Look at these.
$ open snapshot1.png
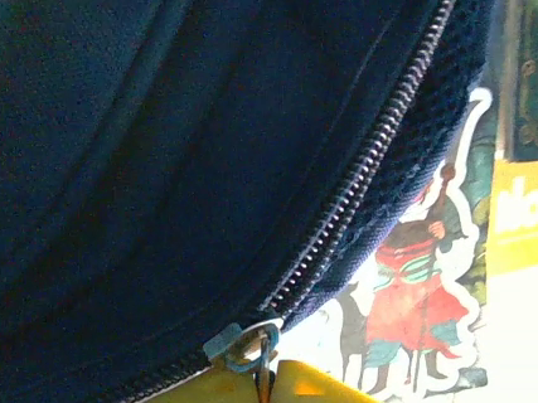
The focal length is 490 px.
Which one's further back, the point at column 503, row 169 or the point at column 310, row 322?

point at column 503, row 169

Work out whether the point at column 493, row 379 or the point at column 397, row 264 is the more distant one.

point at column 493, row 379

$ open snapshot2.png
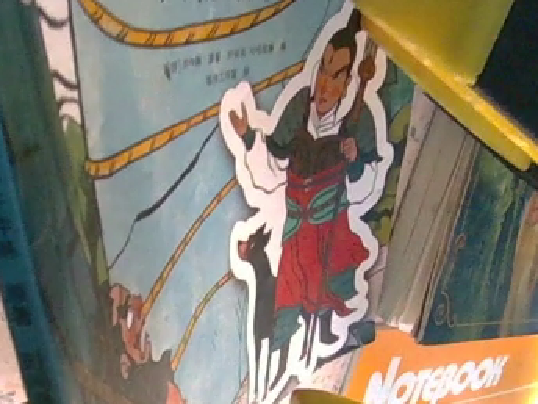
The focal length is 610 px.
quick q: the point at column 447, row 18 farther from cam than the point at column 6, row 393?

No.

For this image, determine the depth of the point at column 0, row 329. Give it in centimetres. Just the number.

12.6

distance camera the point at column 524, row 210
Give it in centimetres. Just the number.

24.9

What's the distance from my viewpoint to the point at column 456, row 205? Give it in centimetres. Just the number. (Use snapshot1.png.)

20.0

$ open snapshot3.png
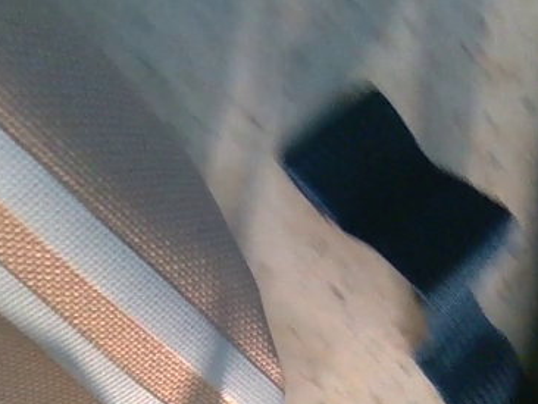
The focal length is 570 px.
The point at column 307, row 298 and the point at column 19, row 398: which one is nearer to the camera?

point at column 19, row 398

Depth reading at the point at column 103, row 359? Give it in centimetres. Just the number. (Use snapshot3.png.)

9.0

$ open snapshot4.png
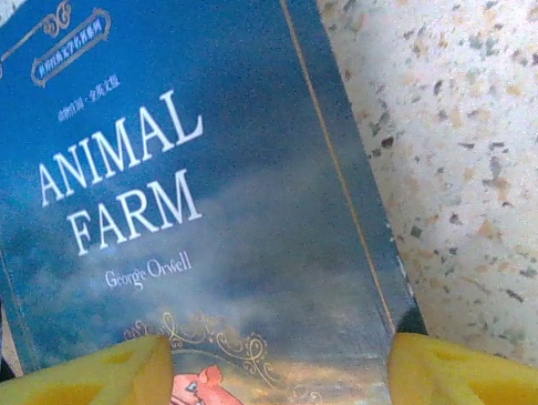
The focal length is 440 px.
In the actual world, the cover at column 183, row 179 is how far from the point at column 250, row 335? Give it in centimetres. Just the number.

4.4

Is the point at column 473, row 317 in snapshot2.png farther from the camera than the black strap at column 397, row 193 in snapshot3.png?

Yes.

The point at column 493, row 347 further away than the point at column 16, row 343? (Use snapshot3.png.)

Yes.

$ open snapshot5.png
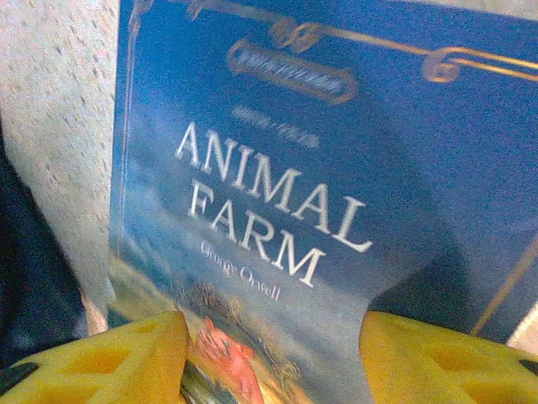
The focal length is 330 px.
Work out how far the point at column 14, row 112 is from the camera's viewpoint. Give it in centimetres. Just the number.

22.8

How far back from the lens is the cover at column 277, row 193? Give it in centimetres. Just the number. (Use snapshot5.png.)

10.4

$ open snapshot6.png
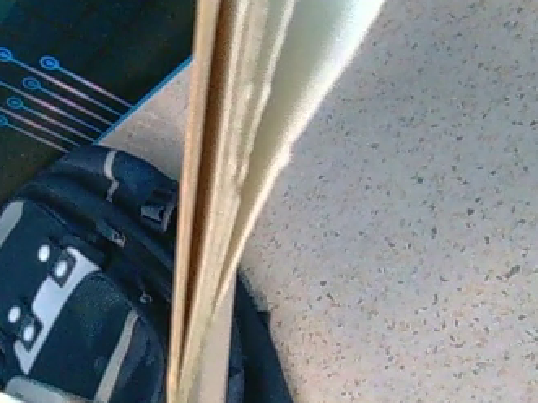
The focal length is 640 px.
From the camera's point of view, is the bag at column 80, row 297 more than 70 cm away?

No.

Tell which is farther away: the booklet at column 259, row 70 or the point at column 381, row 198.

point at column 381, row 198

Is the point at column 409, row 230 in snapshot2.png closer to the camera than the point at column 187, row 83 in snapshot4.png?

No.

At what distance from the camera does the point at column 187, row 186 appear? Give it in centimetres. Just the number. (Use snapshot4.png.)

11.2

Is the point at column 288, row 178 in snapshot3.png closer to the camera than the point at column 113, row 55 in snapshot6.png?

Yes.

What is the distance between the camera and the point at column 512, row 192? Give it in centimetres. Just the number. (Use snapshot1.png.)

23.5

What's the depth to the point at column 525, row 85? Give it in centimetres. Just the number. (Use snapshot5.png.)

6.6

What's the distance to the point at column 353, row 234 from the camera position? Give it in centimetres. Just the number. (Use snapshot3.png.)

11.3

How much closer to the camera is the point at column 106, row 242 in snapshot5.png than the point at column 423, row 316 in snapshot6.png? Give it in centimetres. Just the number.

13.1

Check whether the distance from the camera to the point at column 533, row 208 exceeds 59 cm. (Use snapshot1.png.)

No.

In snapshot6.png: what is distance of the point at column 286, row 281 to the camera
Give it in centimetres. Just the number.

39.5

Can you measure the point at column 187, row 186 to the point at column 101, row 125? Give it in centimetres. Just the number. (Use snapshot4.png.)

3.5

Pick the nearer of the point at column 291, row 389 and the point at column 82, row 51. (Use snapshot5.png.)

point at column 291, row 389

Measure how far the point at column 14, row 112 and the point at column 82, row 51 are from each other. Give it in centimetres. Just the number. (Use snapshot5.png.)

11.0

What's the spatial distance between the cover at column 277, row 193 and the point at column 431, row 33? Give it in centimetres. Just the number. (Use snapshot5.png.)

5.8

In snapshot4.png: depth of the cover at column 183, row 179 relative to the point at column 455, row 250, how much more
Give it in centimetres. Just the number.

2.2

